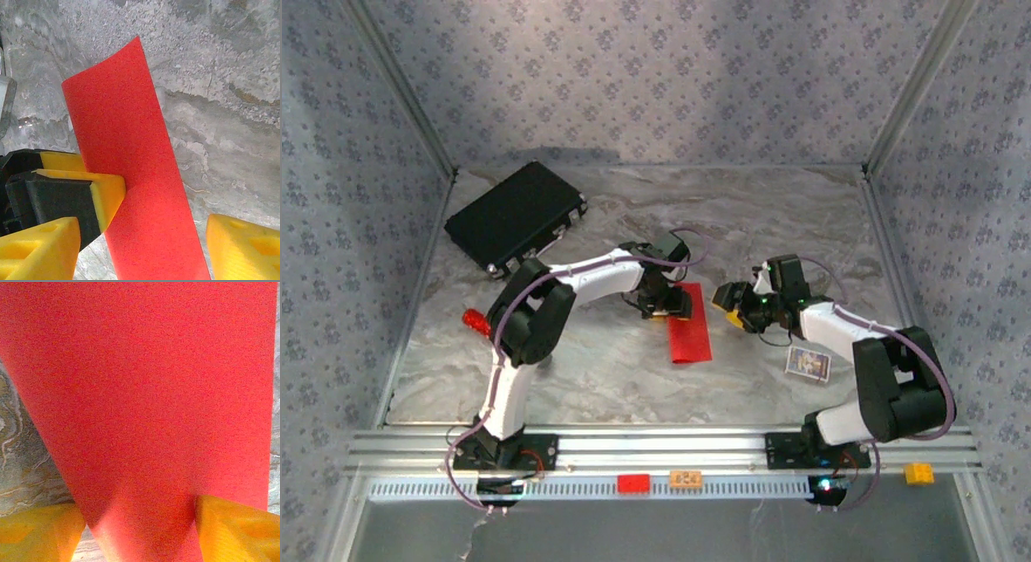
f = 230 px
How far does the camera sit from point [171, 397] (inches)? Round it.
Point [171, 397] sits about 3 inches away.
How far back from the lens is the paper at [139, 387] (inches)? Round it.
The camera is 3 inches from the paper at [139, 387].
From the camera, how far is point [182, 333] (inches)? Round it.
Estimated at 3 inches.
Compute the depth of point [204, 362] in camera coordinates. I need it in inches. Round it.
Point [204, 362] sits about 3 inches away.
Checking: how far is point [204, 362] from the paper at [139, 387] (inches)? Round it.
Just about 1 inch.
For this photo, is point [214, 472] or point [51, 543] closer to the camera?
Point [51, 543].
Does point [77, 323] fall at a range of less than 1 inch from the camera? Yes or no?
no
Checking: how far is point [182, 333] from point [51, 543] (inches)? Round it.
3 inches or so.
